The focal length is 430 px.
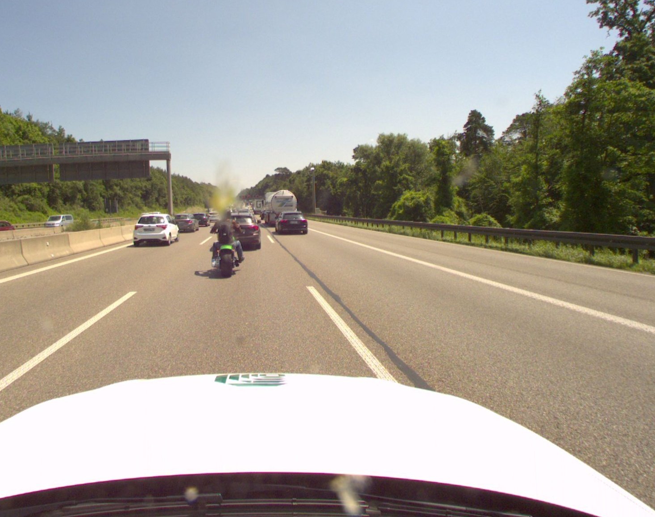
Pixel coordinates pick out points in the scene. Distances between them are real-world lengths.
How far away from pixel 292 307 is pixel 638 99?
2882 centimetres

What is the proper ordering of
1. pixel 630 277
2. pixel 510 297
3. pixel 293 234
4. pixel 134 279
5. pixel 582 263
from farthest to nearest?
pixel 293 234 → pixel 582 263 → pixel 630 277 → pixel 134 279 → pixel 510 297

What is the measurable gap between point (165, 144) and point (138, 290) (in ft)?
125

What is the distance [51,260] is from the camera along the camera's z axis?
13.1 m

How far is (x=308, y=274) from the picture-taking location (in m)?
10.6

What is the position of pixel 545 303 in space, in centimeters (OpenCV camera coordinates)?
(331, 65, 776)

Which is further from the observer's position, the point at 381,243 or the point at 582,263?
the point at 381,243

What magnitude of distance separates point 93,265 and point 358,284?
8.07 metres

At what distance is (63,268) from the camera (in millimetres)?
11226

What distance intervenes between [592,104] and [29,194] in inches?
2736

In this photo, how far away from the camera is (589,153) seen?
27752 millimetres

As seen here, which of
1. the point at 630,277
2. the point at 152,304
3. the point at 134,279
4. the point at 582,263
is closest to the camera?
the point at 152,304

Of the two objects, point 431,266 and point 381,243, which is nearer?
point 431,266

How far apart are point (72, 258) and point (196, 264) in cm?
513

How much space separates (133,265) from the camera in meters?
12.0

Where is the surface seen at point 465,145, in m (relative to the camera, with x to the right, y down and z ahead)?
(23.88, -20.18, 82.10)

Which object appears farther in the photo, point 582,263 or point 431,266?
point 582,263

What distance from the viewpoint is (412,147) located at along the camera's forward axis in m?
65.3

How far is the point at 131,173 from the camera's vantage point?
41.5 m

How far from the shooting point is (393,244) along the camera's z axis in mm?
19117

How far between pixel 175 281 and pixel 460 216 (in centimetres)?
4721

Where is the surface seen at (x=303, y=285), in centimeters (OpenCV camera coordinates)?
(-56, 52, 906)

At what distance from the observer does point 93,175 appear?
4076 centimetres
